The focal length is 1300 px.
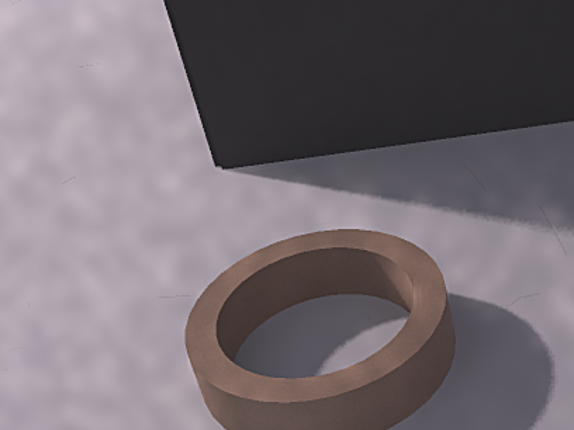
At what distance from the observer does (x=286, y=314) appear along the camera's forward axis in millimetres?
527

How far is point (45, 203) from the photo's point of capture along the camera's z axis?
2.109ft

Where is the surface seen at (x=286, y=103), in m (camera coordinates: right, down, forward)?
(0.000, -0.052, 0.606)

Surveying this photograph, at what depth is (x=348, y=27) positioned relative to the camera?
0.580 metres

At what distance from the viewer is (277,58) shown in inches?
23.33

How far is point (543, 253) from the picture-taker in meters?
0.522

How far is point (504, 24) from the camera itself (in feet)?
1.875

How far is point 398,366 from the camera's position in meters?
0.450

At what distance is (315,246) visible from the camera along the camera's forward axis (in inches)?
20.45

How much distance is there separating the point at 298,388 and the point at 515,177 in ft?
0.558

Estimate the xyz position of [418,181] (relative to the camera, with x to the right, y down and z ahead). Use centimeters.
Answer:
(5.9, -1.5, 58.4)

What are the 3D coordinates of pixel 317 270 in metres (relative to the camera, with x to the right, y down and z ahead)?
(0.012, 0.022, 0.524)

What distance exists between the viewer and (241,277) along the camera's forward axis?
1.685ft
